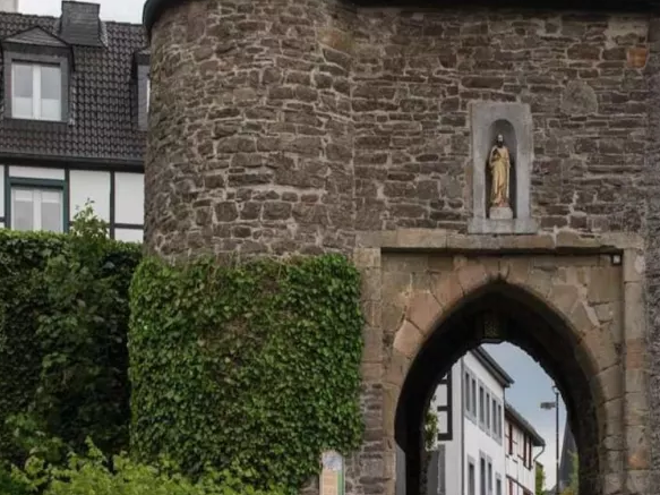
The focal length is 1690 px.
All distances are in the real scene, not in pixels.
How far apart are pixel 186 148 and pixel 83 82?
12922mm

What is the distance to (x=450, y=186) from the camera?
16733 millimetres

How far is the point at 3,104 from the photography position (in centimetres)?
2810

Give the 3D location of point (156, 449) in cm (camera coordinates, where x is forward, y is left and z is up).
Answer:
(1638, 164, -193)

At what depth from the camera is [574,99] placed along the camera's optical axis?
1676 cm

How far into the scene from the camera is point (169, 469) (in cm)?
1525

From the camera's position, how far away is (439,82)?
1684cm

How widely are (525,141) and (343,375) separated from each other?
9.76 feet

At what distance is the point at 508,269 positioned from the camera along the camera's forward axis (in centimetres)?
1678

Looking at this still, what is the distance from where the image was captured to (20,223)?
2735 cm

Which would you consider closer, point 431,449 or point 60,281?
point 60,281

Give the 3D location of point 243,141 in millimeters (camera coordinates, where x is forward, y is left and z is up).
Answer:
(16250, 806, 1009)

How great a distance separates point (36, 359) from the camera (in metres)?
18.9

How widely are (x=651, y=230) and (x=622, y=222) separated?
30cm

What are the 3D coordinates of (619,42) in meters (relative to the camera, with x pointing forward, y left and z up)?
(16.79, -2.90, 2.06)

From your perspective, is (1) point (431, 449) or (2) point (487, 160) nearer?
(2) point (487, 160)

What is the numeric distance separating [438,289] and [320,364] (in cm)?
149

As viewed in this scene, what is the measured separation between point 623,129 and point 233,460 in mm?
5014

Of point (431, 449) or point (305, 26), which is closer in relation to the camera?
point (305, 26)

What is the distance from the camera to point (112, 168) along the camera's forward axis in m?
27.7

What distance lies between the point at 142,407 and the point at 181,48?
11.5 feet
